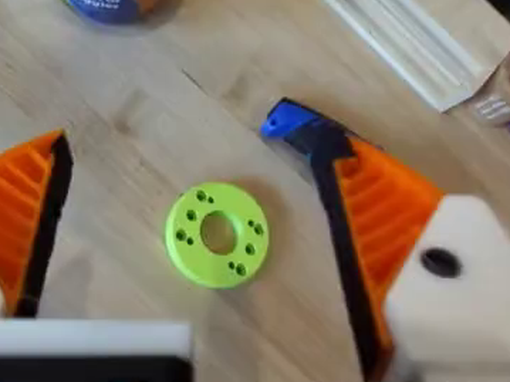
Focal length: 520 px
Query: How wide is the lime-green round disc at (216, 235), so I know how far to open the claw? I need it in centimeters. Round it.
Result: Approximately 9 cm.
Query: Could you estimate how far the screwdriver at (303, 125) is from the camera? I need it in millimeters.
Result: Approximately 475 mm.
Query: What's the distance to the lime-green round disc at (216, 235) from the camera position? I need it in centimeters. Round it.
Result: Approximately 45 cm.
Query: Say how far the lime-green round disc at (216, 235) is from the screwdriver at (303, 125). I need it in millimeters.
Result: Approximately 127 mm.
